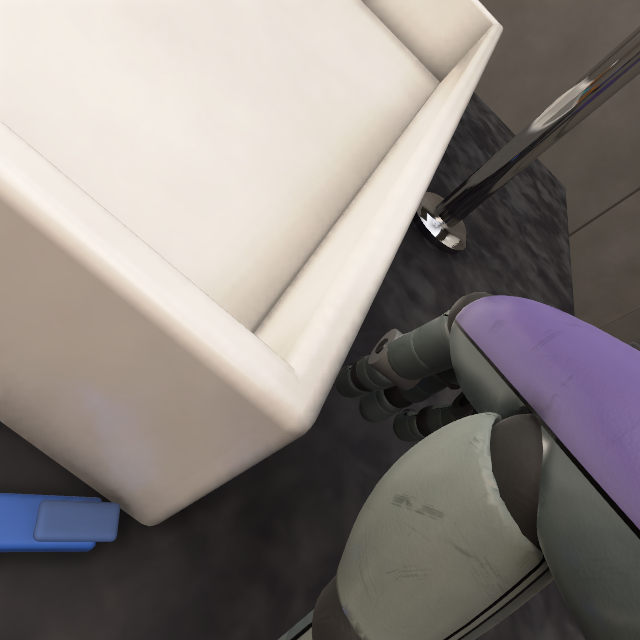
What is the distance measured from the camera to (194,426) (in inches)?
5.19

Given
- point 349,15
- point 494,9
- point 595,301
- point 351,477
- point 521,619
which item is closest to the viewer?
point 351,477

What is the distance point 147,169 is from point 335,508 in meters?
0.20

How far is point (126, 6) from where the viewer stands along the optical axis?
1.087ft

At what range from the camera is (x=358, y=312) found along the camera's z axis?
15.0 centimetres

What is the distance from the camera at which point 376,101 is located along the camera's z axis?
0.51 metres

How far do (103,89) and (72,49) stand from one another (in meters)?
0.03

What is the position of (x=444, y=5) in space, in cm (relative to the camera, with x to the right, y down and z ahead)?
(16.3, -41.1, 63.7)

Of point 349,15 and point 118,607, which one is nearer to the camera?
point 118,607

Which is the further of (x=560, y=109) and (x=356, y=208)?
(x=560, y=109)

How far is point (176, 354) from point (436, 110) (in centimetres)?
29.2

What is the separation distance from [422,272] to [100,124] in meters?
0.27

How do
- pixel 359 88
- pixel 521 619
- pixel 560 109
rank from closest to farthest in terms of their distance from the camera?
pixel 521 619 < pixel 560 109 < pixel 359 88

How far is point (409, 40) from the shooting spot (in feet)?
2.21

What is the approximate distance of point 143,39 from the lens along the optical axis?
1.062 ft

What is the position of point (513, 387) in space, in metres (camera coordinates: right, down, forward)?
(0.034, 0.012, 0.087)

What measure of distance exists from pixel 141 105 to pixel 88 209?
21.3cm

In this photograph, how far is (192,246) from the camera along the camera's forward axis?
10.09 inches

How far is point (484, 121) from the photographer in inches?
30.88

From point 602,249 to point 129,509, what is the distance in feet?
5.66

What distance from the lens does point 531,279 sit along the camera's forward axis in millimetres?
558

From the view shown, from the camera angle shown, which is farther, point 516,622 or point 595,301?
point 595,301

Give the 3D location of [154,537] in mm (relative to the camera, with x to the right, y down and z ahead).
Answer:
(-65, 85, 190)
